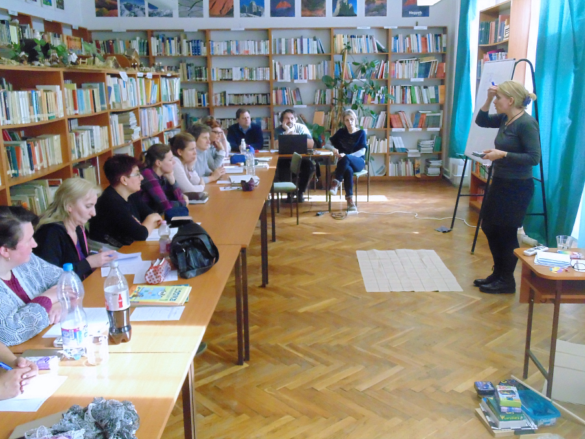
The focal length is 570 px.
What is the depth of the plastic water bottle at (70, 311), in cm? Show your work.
Endpoints: (67, 263), (77, 359)
True span: about 33.0 cm
Span in pixels = sqrt((77 - 67)^2 + (359 - 263)^2) = 97 px
Distance = focal length * true span / span in pixels = 570 * 33.0 / 97 = 193.9 cm
